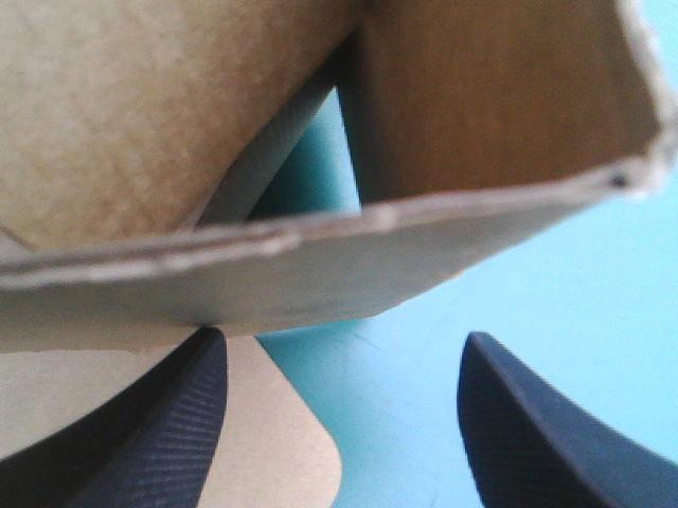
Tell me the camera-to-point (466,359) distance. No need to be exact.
About 0.12 metres
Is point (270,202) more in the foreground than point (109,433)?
Nope
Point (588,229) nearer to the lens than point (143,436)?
Nope
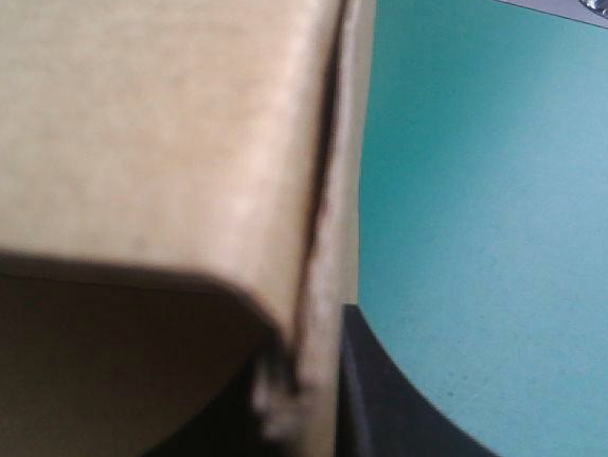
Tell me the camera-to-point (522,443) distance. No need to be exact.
About 0.21 metres
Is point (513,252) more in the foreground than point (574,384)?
Nope
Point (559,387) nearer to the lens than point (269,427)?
Nope
